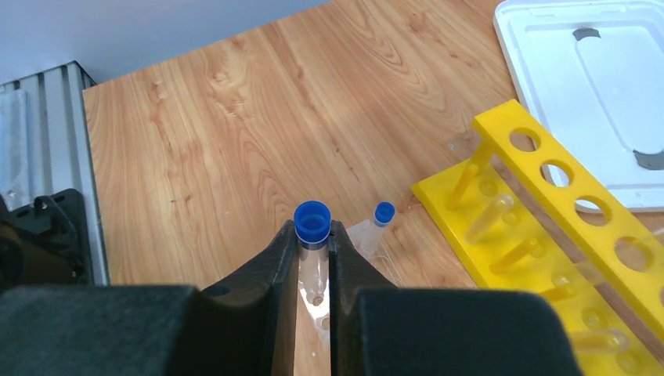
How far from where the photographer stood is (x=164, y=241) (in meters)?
0.321

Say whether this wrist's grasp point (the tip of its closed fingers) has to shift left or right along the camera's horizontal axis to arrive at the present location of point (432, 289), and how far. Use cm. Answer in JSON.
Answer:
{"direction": "right", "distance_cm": 1.7}

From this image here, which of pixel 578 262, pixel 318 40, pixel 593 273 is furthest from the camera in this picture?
pixel 318 40

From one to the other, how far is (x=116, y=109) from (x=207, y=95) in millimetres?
113

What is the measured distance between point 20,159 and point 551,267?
1.800 ft

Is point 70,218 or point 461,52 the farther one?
point 461,52

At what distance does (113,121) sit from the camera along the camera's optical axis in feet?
1.306

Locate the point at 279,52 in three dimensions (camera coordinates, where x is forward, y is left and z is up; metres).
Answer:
(0.435, 0.065, 0.174)

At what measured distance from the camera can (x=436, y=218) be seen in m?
0.307

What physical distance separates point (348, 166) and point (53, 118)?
14.40 inches

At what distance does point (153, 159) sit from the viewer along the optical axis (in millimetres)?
368

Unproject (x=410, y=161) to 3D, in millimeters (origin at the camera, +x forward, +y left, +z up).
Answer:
(346, -84, 25)

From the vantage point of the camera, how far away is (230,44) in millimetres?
449

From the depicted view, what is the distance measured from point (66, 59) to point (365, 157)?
0.424 m

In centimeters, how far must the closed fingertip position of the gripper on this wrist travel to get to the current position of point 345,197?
18.4

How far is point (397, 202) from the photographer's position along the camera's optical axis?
1.067ft

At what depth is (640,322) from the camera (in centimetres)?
26.2

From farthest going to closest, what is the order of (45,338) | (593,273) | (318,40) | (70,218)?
(318,40) → (70,218) → (593,273) → (45,338)

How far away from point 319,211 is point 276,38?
15.50 inches

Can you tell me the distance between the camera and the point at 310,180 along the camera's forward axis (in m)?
0.343

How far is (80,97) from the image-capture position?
425mm

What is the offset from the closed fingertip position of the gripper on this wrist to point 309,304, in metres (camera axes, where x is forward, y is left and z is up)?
(0.134, 0.010, -0.080)

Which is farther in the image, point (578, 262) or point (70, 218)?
point (70, 218)

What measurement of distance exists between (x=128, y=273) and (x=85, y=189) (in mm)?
117

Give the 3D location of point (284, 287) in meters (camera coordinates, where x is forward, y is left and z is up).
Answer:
(0.086, 0.011, -0.026)

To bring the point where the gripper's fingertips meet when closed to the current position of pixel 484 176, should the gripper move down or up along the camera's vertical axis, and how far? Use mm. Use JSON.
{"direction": "up", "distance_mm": 28}

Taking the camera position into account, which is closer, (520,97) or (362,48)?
(520,97)
